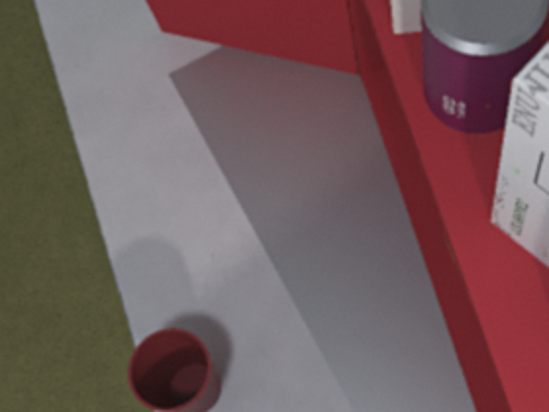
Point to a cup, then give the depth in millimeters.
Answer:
[173,373], 828 millimeters

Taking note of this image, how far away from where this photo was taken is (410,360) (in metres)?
0.802

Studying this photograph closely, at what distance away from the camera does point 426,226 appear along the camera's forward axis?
830 millimetres

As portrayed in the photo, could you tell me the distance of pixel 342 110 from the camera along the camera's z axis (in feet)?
2.971

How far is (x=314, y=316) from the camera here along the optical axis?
2.730 feet

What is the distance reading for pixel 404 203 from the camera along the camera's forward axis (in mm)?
850

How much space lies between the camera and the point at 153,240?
0.890 metres

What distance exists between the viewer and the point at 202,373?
828mm
